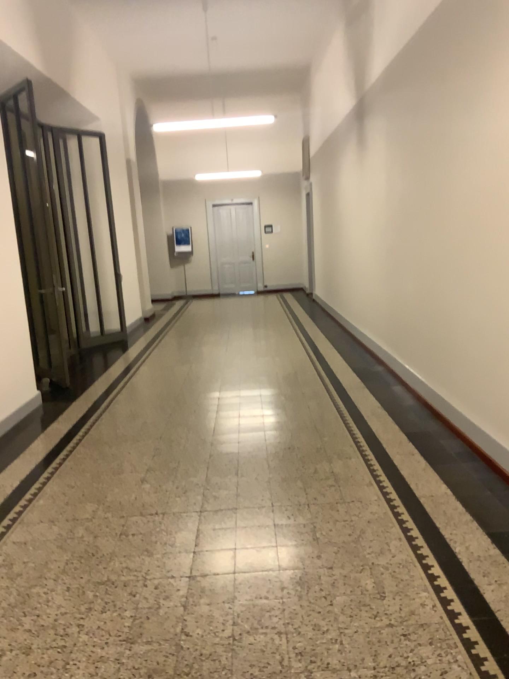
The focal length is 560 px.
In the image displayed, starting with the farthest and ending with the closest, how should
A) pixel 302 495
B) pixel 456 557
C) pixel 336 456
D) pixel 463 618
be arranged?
pixel 336 456 > pixel 302 495 > pixel 456 557 > pixel 463 618

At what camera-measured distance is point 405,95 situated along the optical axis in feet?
15.7

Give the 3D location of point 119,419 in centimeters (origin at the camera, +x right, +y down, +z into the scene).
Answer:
(-117, 76, 487)

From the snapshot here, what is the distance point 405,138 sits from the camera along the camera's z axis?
484 cm

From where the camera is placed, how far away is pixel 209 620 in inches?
87.0

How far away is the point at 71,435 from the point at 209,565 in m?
2.40

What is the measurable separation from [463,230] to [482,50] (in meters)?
1.06

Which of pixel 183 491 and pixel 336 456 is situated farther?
pixel 336 456

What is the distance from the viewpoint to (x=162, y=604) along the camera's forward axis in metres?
2.32

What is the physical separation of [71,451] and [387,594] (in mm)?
2673

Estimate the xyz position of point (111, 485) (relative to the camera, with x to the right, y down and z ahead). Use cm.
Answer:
(-88, 95, 349)

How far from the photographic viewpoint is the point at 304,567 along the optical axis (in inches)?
98.9

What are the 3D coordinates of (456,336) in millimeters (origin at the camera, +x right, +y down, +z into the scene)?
(1398, 33, 3865)

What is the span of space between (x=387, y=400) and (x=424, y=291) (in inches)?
38.6

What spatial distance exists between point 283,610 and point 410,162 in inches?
148

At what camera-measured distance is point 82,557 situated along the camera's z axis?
2707 mm

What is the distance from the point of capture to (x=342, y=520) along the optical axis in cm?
291

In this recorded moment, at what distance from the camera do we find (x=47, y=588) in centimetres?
247

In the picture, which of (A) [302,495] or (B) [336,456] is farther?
(B) [336,456]

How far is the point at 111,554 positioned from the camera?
271 cm

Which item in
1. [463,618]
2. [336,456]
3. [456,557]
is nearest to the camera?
[463,618]

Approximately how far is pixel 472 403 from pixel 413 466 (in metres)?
0.62

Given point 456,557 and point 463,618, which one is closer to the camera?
point 463,618
